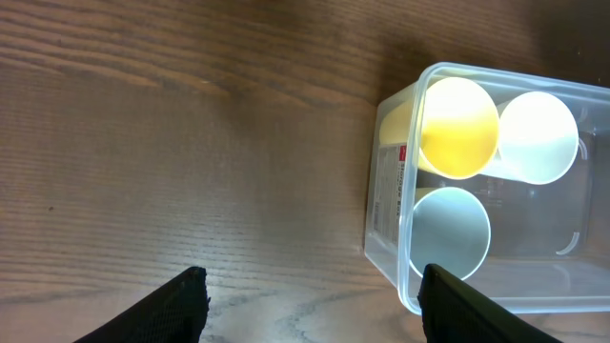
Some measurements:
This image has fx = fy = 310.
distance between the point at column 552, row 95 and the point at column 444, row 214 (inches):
5
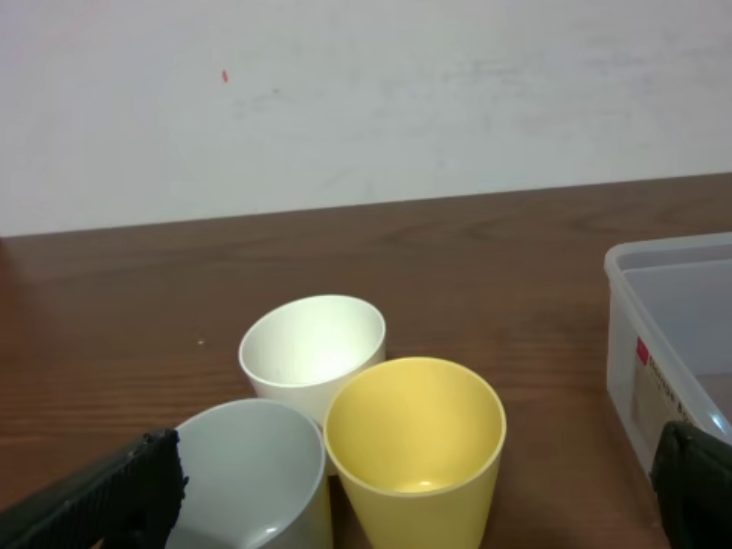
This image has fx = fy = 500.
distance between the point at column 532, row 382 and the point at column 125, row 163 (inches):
21
